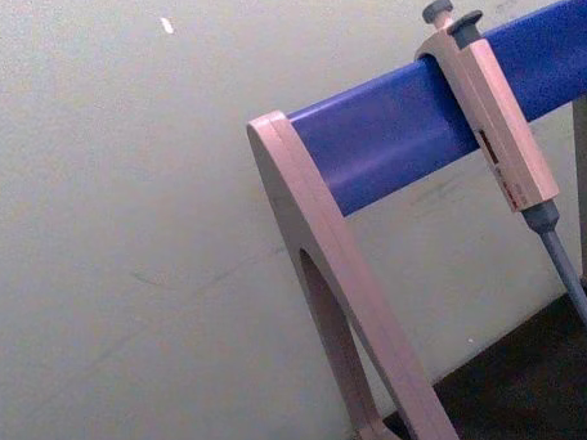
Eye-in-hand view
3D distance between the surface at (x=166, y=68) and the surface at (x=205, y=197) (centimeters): 9.2
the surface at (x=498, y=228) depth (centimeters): 43.9
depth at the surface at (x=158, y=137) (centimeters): 36.0
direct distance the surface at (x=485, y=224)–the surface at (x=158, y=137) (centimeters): 27.9
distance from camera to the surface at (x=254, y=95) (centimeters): 37.5
